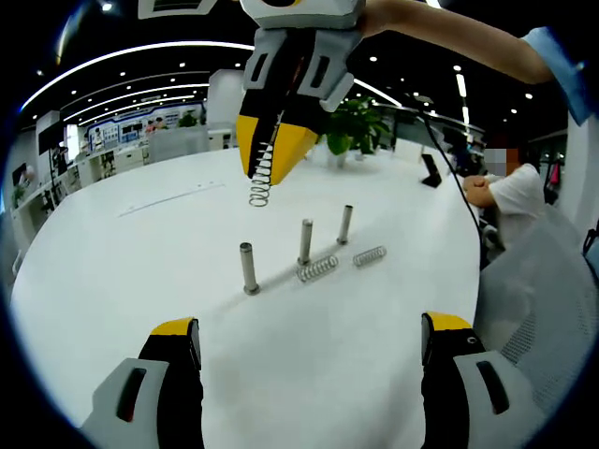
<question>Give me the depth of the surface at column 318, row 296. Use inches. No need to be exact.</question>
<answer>approx. 8 in</answer>
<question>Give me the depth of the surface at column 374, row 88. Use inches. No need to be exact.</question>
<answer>approx. 183 in</answer>
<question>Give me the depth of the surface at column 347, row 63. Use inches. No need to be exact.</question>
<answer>approx. 4 in</answer>
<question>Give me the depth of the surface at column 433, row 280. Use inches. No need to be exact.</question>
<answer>approx. 9 in</answer>
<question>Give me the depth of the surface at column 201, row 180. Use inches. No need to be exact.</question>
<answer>approx. 20 in</answer>
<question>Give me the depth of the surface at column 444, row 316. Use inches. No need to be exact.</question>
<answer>approx. 3 in</answer>
